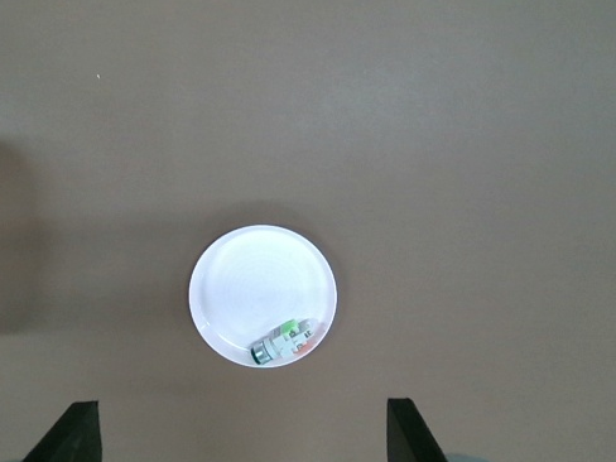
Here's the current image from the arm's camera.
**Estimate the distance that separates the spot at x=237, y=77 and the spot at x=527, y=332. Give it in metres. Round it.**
They're about 0.49 metres apart.

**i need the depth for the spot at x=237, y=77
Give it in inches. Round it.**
The spot at x=237, y=77 sits about 23 inches away.

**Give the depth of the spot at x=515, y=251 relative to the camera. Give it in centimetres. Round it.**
About 63 centimetres.

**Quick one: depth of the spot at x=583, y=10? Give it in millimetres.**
588 millimetres from the camera.

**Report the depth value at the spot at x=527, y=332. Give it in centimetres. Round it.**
Roughly 65 centimetres.

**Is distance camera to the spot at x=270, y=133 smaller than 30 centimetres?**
No.

